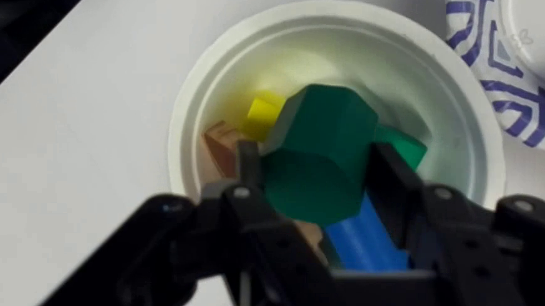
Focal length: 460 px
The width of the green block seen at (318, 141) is 37mm.
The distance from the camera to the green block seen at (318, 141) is 160mm.
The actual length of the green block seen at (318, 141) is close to 55mm.
